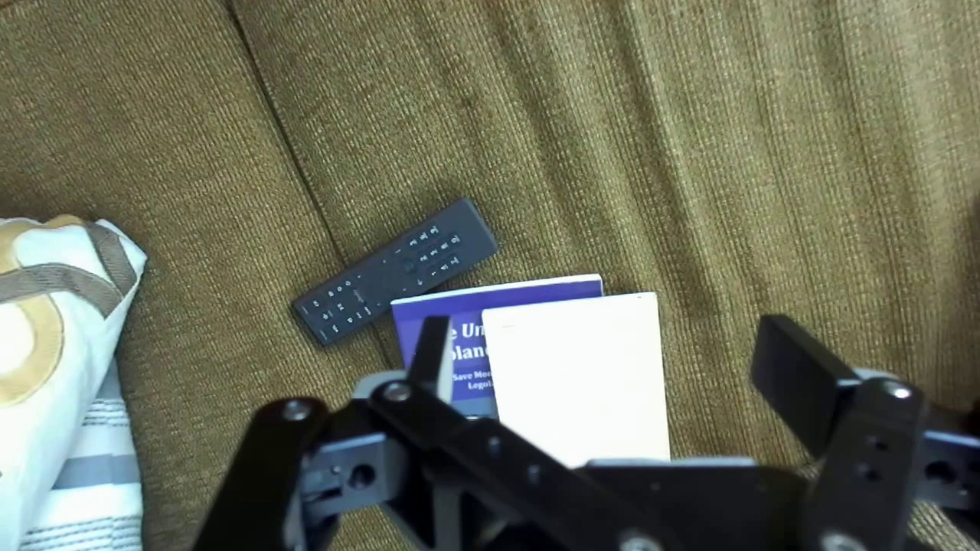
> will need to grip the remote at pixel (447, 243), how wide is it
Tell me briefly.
It measures about 1.6 inches.
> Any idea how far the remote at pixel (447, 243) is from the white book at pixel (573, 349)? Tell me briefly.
It comes to 4.8 inches.
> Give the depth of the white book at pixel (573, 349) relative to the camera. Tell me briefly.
I'd estimate 16.3 inches.
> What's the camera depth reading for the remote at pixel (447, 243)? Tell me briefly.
15.8 inches, roughly.
